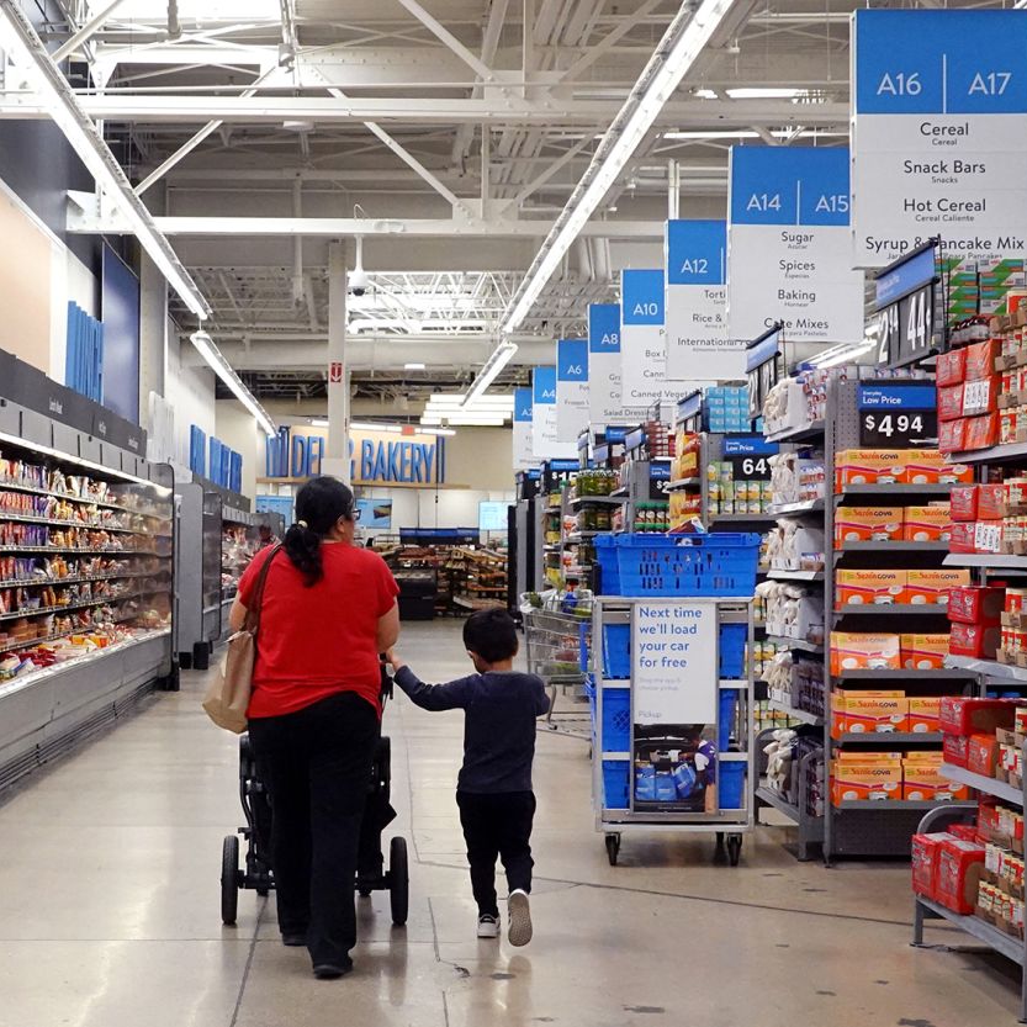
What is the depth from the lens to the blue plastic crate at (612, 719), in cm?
683.2
